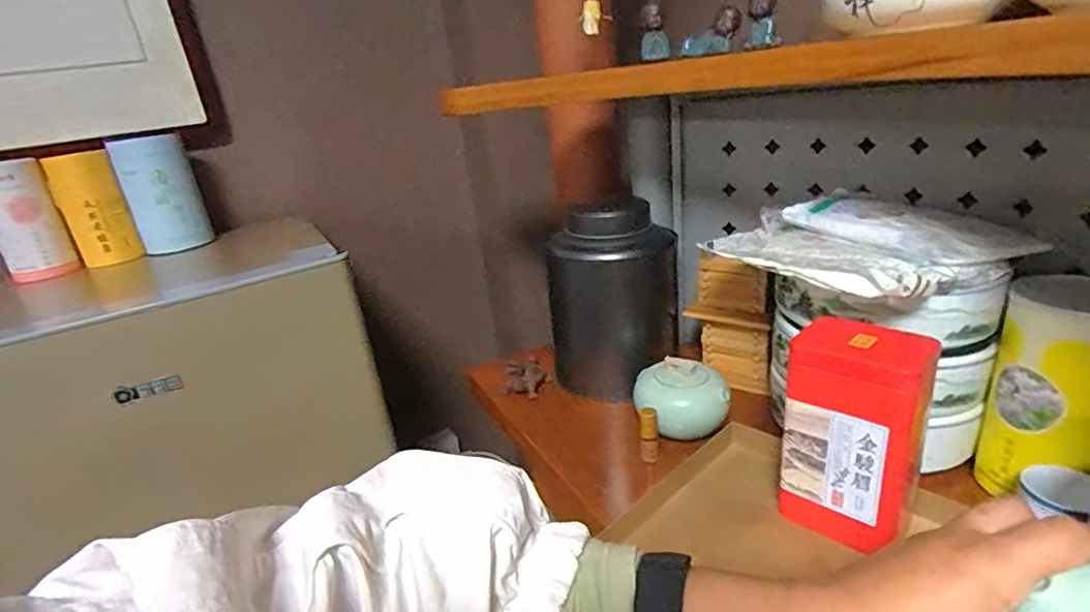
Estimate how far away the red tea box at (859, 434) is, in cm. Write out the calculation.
Edge pixels: (872, 324), (834, 541)
Physical size ≈ 18.7 cm
Apparent size = sqrt((872 - 834)^2 + (541 - 324)^2) = 220 px
Focal length ≈ 580 px
Depth = focal length * physical size / apparent size = 580 * 18.7 / 220 = 49.3 cm
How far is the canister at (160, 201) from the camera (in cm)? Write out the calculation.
Edge pixels: (140, 136), (183, 251)
Physical size ≈ 18.7 cm
Apparent size = sqrt((183 - 140)^2 + (251 - 136)^2) = 123 px
Depth = focal length * physical size / apparent size = 580 * 18.7 / 123 = 88.2 cm
